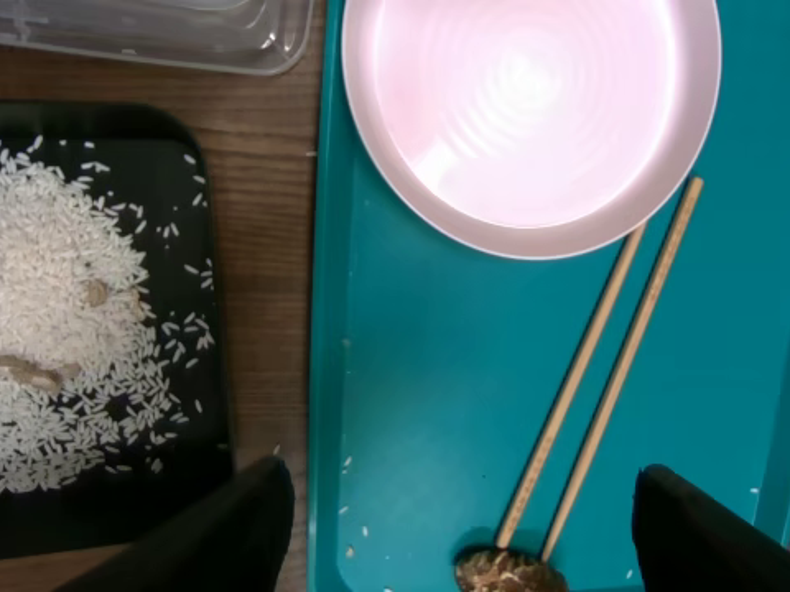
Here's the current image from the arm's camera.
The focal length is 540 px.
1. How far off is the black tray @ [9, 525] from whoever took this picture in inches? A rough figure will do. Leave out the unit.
10
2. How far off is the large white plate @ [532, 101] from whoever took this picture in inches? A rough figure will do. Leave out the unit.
11
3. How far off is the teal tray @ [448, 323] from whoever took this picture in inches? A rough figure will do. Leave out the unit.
11
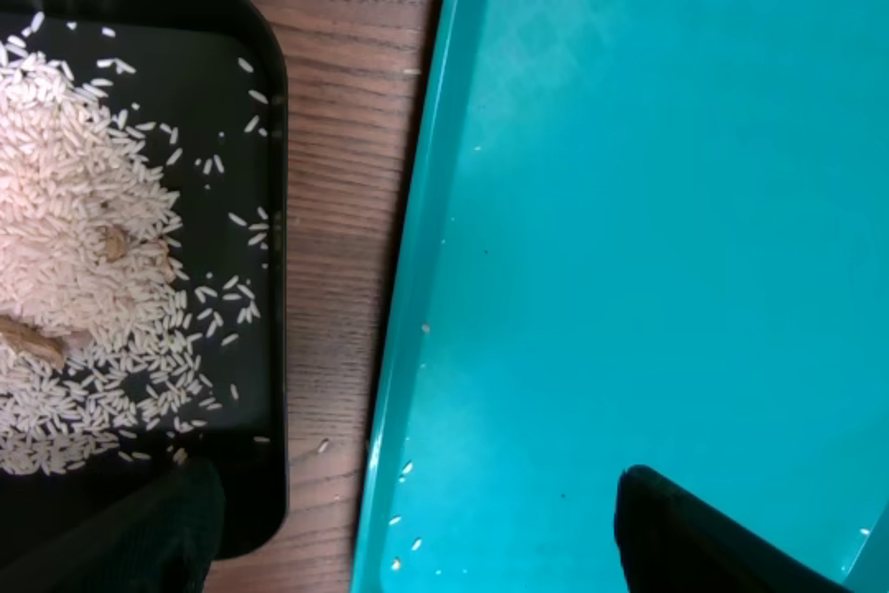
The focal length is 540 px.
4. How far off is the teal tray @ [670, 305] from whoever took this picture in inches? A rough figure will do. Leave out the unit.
9
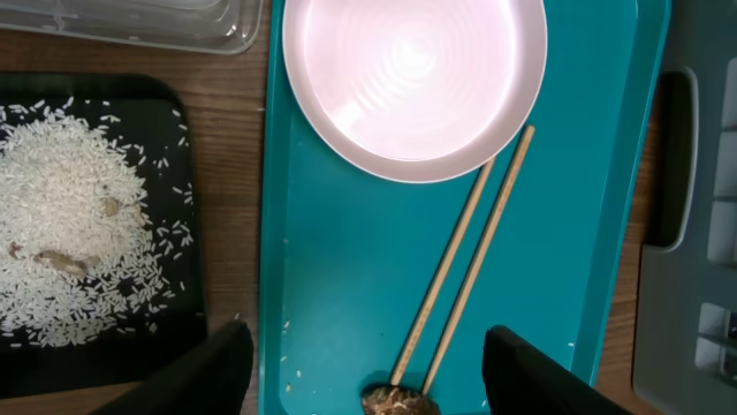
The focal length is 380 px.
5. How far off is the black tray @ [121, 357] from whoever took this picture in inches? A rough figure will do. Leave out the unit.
10
